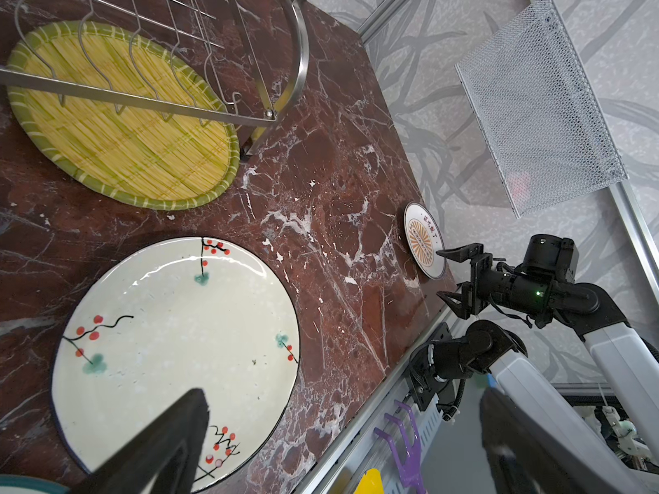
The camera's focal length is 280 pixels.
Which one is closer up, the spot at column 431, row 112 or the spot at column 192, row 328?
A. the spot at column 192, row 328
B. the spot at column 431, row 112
A
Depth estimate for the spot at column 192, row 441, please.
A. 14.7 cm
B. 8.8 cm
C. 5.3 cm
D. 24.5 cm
B
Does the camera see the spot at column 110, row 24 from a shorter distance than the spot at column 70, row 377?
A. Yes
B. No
B
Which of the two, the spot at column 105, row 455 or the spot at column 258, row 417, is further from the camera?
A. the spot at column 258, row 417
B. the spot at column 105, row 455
A
